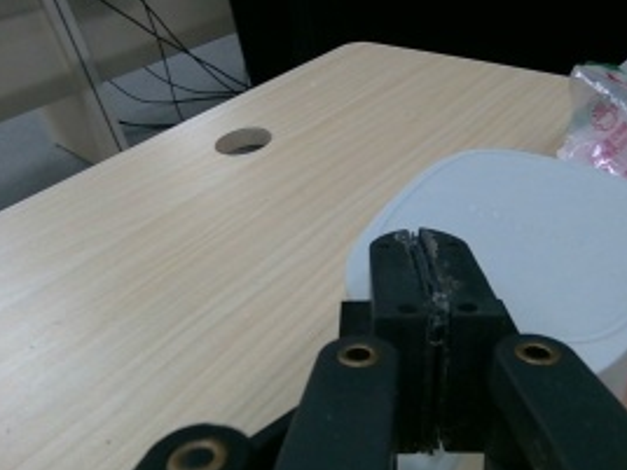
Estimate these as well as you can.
Pixel x=539, y=209 lies at roughly 13.0 cm from the camera.
The z-distance from the camera to pixel x=50, y=295 is 32.2 cm.
As for pixel x=22, y=129 and pixel x=57, y=246, the farther away is pixel x=22, y=129.
